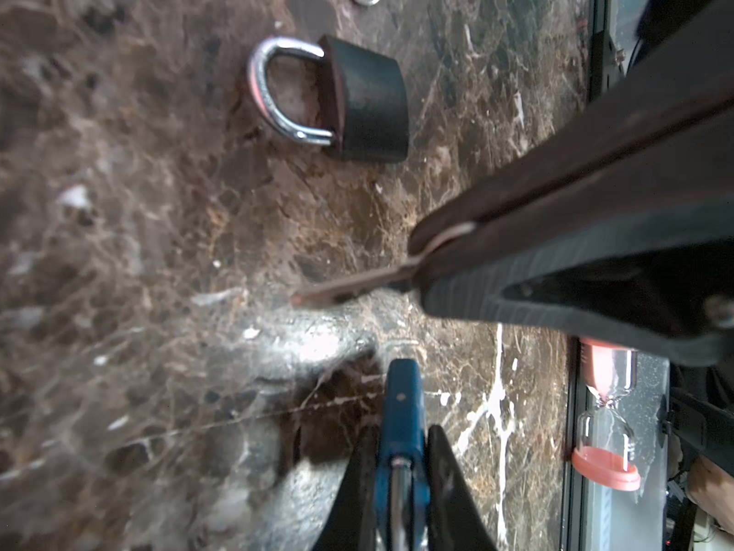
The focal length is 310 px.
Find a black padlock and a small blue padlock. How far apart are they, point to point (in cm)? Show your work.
Black padlock: at (366, 100), depth ≈ 9.5 cm
Small blue padlock: at (402, 401), depth ≈ 8.8 cm
Offset across the image ≈ 8.4 cm
Depth offset = 9.5 − 8.8 = 0.7 cm
Total distance = √(offset across the image² + depth offset²) = √(8.4² + 0.7²) = 8.4 cm
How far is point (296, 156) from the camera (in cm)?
9.3
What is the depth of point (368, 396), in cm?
11.0
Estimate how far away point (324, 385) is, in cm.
9.8
